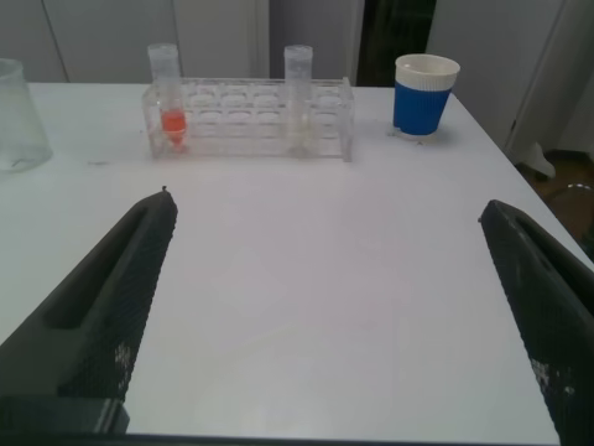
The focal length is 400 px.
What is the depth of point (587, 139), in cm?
182.3
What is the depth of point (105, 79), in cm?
138.2
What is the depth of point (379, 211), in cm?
40.8
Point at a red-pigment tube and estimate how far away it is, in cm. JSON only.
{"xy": [166, 105], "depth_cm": 46.6}
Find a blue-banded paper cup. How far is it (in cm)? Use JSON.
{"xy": [425, 94], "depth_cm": 48.3}
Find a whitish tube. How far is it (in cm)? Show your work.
Location: (298, 100)
Edge pixels: (298, 45), (301, 156)
Size in pixels = √((301 − 298)² + (156 − 45)²) = 111 px
Physical size ≈ 12.5 cm
Depth = focal length × physical size ÷ size in pixels = 400 × 12.5 ÷ 111 = 45.0 cm
